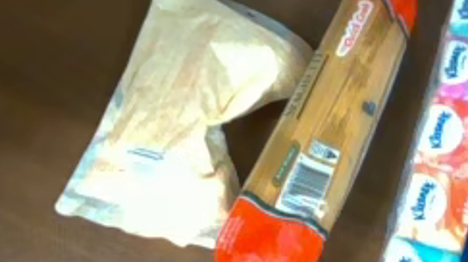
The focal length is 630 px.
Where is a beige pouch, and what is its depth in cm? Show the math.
Position in the image: (220, 58)
Opposite edges: (134, 233), (240, 6)
Size in the image = sqrt((240 - 134)**2 + (233 - 6)**2) = 251 px
Physical size ~ 19.6 cm
Distance from the camera = focal length * physical size / size in the image = 630 * 19.6 / 251 = 49.2 cm
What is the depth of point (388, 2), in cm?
45.5
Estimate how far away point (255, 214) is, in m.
0.402
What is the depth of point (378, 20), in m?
0.452
